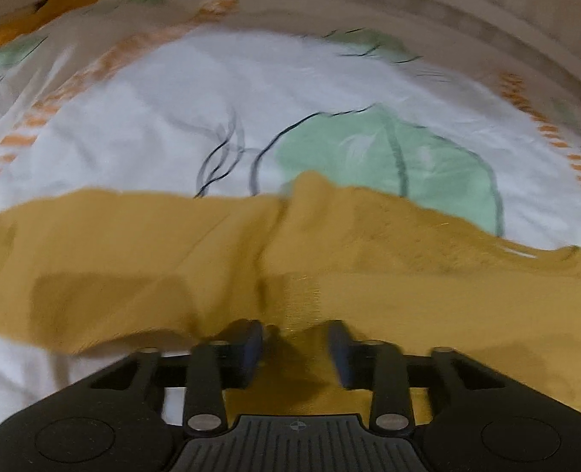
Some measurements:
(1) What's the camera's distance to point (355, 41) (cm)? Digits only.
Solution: 56.6
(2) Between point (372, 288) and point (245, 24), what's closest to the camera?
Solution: point (372, 288)
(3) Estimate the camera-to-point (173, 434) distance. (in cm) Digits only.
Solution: 5.4
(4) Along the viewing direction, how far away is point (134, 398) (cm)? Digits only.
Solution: 6.2
